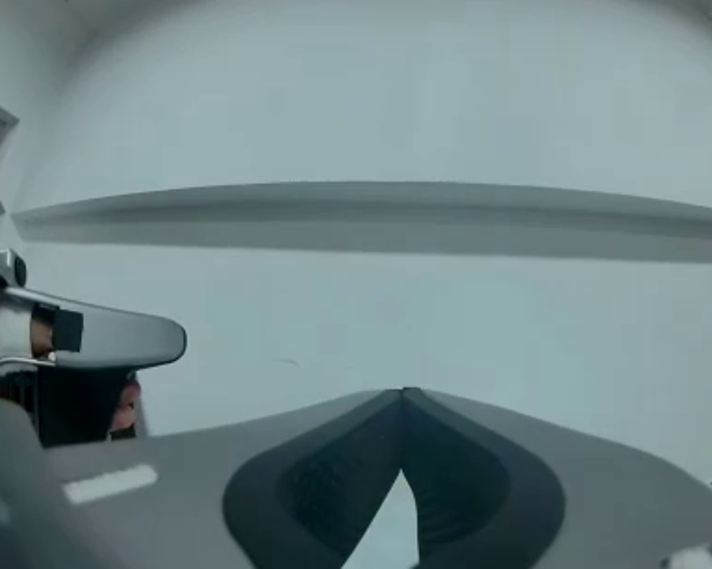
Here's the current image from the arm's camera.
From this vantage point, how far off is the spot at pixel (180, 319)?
Looking through the camera, the spot at pixel (180, 319) is about 96.9 centimeters away.
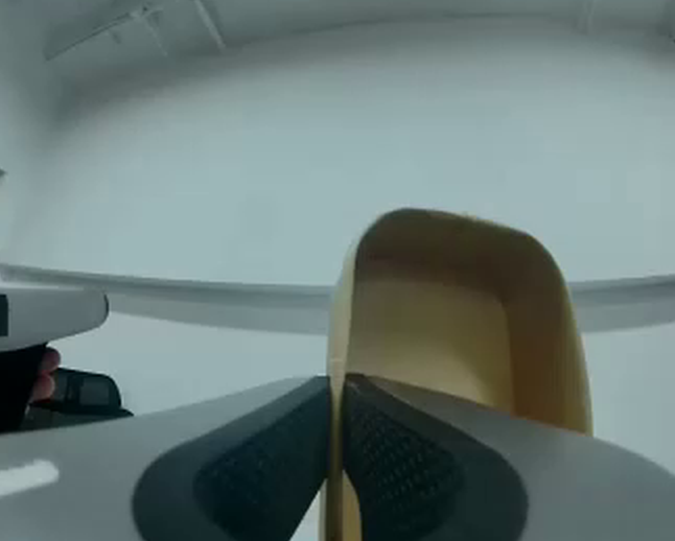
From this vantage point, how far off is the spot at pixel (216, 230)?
Looking through the camera, the spot at pixel (216, 230) is about 129.5 centimeters away.
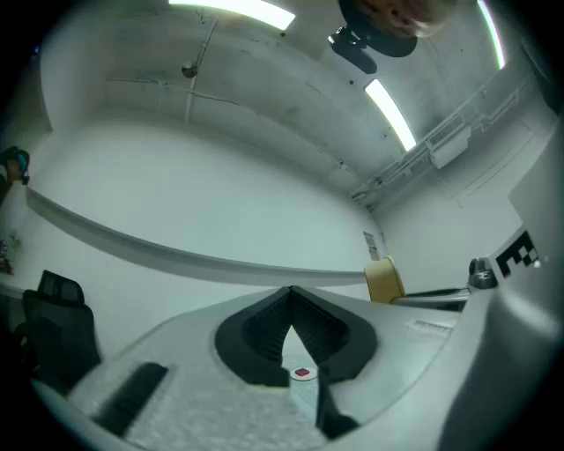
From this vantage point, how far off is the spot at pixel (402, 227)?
Looking through the camera, the spot at pixel (402, 227) is about 234.5 centimeters away.
